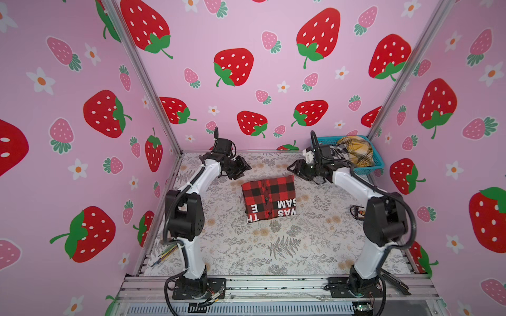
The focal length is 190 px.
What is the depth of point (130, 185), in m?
0.817
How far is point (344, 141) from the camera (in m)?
1.156
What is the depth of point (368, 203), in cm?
50.8
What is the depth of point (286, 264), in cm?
81.7
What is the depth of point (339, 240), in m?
0.880
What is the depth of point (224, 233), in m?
0.903
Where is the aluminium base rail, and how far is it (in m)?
(146, 290), 0.766 m
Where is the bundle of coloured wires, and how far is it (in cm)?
(166, 255), 82.8 cm
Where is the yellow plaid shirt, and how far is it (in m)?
(359, 149), 1.096 m
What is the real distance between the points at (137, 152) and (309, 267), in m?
0.904
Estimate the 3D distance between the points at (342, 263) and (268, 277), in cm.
32.3
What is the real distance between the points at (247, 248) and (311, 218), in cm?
33.8
